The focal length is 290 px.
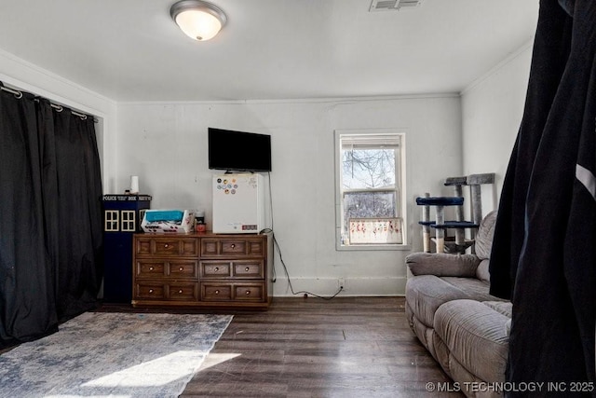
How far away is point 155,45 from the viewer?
231 cm

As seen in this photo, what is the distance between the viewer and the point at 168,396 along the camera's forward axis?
67.5 inches

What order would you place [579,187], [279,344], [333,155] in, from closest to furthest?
[579,187], [279,344], [333,155]

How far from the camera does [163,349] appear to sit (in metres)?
2.24

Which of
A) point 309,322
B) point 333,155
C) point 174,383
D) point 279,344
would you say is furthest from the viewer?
point 333,155

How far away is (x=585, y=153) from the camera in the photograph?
0.57 m

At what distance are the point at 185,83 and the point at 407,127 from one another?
2607 millimetres

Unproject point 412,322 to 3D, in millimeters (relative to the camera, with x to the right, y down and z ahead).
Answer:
(941, 1014, 2375)

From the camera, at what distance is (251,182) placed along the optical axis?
3.13m

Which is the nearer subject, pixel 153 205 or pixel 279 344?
pixel 279 344

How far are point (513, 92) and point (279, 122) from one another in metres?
2.37

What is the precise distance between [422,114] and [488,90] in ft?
2.42

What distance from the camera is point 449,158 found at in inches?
138

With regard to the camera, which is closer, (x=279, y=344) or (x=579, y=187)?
(x=579, y=187)

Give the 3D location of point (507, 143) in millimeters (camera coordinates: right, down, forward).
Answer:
(1904, -509, 2621)

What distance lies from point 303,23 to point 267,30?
27 cm

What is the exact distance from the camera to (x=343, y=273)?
11.6ft

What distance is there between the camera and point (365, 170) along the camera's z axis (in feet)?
12.2

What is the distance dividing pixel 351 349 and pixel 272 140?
244 cm

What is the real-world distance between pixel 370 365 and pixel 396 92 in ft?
9.44

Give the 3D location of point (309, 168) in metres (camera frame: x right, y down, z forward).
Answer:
(0.14, -0.38, 3.58)

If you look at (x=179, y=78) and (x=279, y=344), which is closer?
(x=279, y=344)

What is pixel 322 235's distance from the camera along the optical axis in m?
3.56
